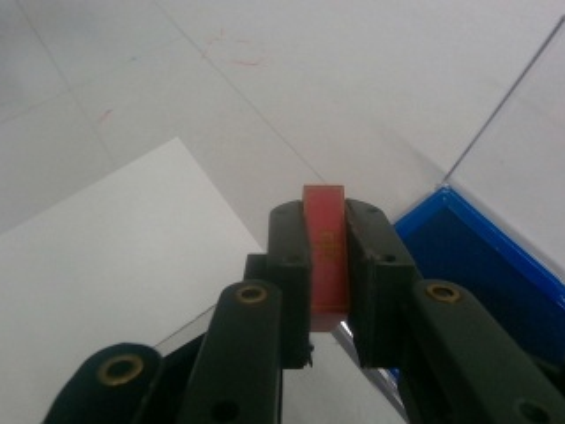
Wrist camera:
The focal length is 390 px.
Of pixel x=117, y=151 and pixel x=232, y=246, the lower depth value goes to pixel x=232, y=246.
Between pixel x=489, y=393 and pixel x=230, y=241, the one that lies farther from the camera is pixel x=230, y=241.
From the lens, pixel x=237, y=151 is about 23 cm away.
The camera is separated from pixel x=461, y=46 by 26 cm.
